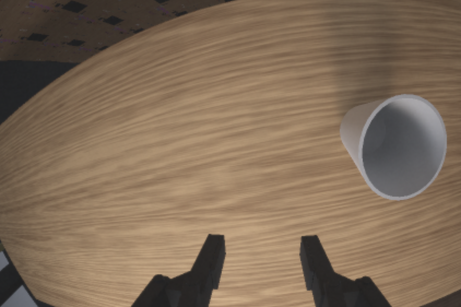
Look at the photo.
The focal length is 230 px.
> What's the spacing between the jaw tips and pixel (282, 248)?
Around 7 inches to pixel (282, 248).
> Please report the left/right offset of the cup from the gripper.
My estimate is 6 inches right.
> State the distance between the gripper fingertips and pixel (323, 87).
roughly 7 inches
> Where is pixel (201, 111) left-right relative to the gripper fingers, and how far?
3 inches left, more or less.
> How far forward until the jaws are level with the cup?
Approx. 4 inches.
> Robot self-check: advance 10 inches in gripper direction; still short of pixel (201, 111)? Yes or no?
No.
